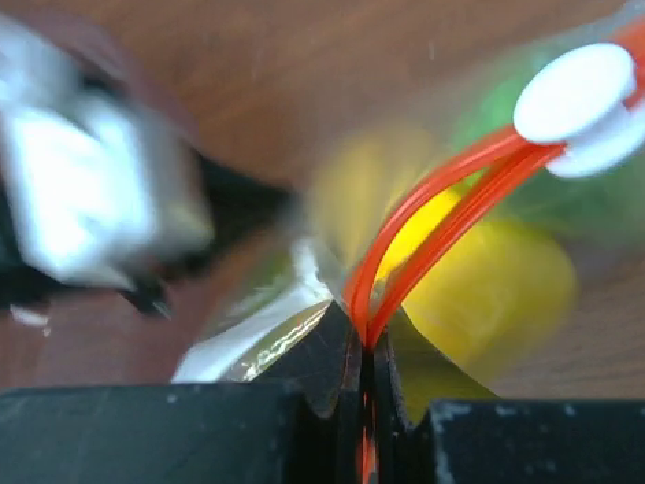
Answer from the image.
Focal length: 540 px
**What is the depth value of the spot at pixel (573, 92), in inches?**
around 3.6 in

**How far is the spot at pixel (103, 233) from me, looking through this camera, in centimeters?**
around 18.3 cm

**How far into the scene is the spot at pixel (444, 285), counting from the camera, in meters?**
around 0.328 m

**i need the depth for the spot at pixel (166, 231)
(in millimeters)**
around 209 mm

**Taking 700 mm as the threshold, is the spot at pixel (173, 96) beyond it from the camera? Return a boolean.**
false

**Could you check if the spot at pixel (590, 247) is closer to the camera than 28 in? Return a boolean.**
true

